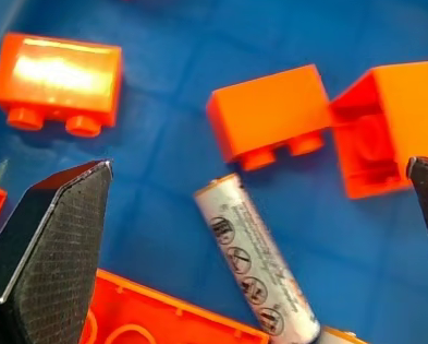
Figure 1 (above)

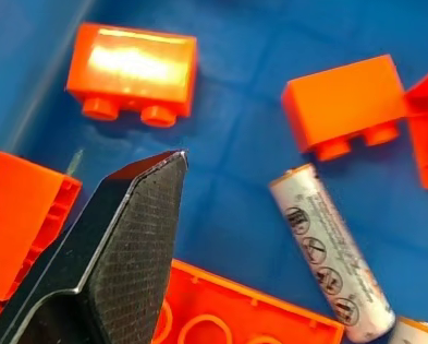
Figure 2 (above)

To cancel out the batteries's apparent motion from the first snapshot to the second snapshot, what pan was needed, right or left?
Right.

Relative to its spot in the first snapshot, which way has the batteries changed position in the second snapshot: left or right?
Right.

